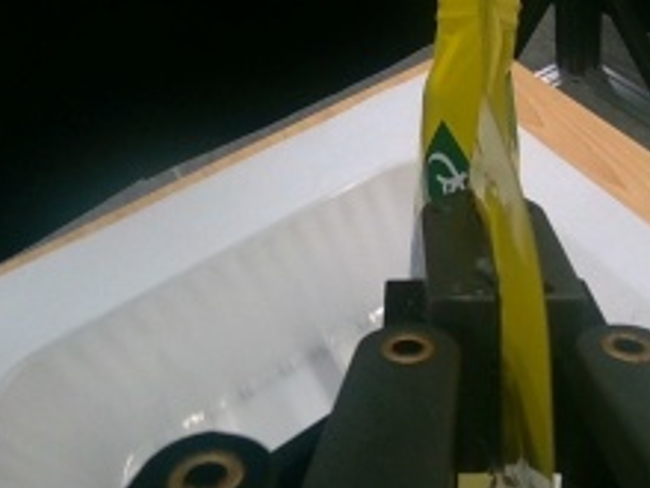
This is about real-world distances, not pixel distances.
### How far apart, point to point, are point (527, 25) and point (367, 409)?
Roughly 4.9 ft

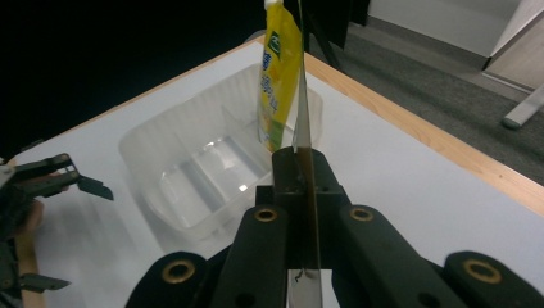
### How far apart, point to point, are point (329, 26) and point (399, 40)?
Roughly 1.7 ft

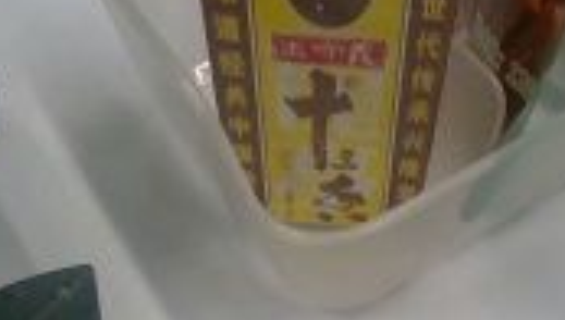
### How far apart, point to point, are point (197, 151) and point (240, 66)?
Roughly 0.2 ft

